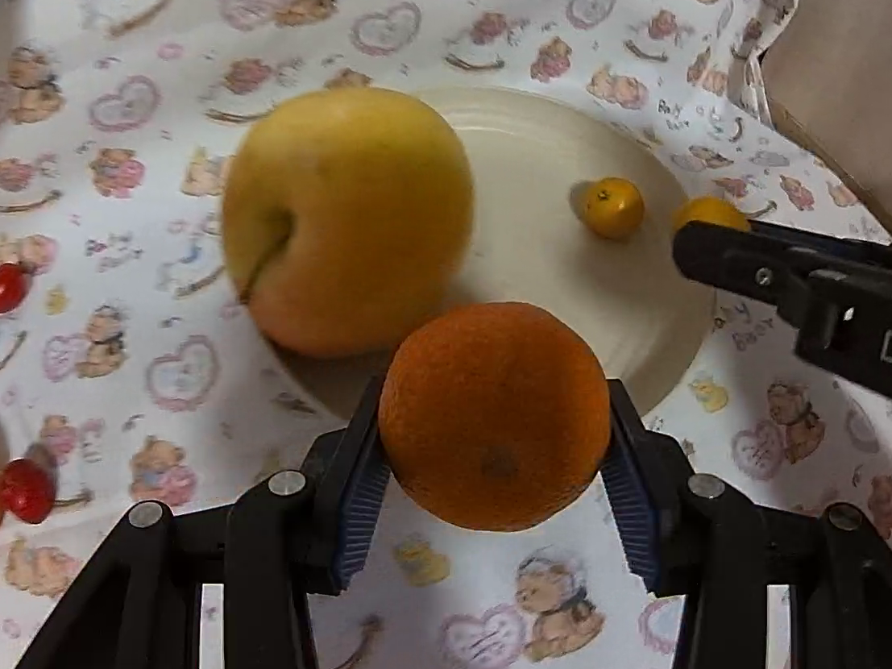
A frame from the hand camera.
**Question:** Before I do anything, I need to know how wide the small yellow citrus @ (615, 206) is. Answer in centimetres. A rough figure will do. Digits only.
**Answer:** 3

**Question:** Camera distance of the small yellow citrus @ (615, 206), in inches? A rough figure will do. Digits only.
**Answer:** 8

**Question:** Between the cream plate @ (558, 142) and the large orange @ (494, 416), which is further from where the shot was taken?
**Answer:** cream plate

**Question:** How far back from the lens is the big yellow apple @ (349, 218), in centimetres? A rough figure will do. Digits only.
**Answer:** 13

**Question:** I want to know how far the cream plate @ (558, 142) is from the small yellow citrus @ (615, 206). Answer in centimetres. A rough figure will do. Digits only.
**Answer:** 6

